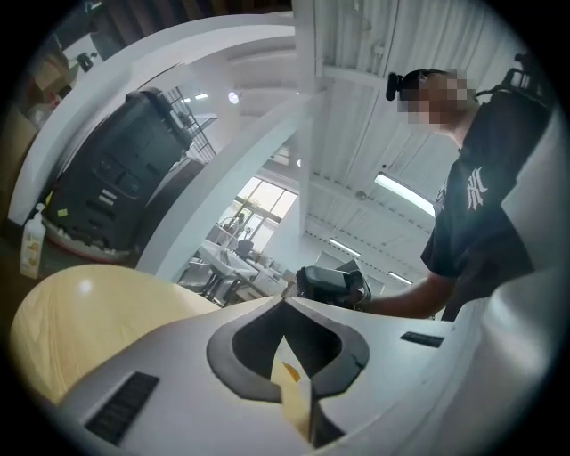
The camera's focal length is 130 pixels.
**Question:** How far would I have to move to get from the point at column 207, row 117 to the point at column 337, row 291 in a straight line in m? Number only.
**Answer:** 8.45

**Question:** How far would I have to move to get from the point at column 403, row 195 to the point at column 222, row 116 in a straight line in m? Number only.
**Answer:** 7.57

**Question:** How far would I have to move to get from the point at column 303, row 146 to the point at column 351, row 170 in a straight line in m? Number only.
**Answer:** 0.89

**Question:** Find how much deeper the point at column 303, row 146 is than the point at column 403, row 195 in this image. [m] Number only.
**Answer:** 0.40

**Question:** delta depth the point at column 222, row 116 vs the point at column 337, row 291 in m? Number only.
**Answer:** 4.76

